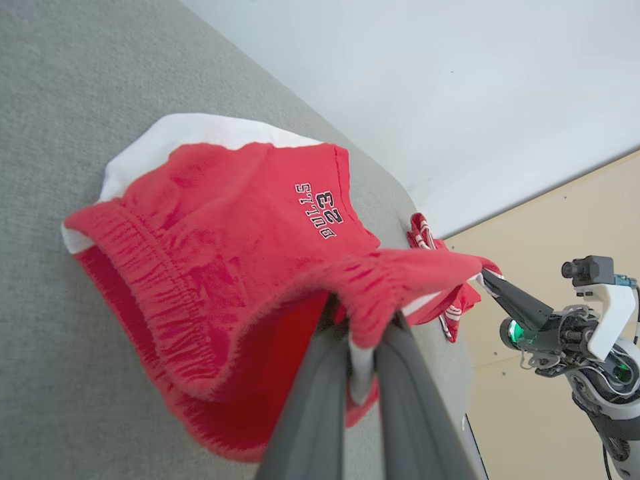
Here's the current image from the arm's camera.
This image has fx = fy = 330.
**In this picture, how far from the camera is the point at column 457, row 379?**
Looking through the camera, the point at column 457, row 379 is about 50.5 cm away.

**In this picture, how far from the camera is the point at column 494, row 33?**
Looking through the camera, the point at column 494, row 33 is about 59.4 cm away.

**In this picture, how far from the camera is the point at column 192, row 89?**
Looking through the camera, the point at column 192, row 89 is about 26.9 cm away.

**In this picture, how far from the camera is the point at column 147, row 175?**
Looking through the camera, the point at column 147, row 175 is about 18.9 cm away.

**In this picture, how far from the camera is the point at column 137, row 148?**
Looking through the camera, the point at column 137, row 148 is about 19.7 cm away.

**In this picture, how far from the camera is the point at column 453, row 183?**
Looking through the camera, the point at column 453, row 183 is about 106.0 cm away.

**Give me the depth of the point at column 134, row 316.**
The estimated depth of the point at column 134, row 316 from the camera is 16.2 cm.

**how far is it the point at column 134, row 316 to the point at column 494, row 33**
Measured point to point, the point at column 134, row 316 and the point at column 494, row 33 are 75.2 cm apart.

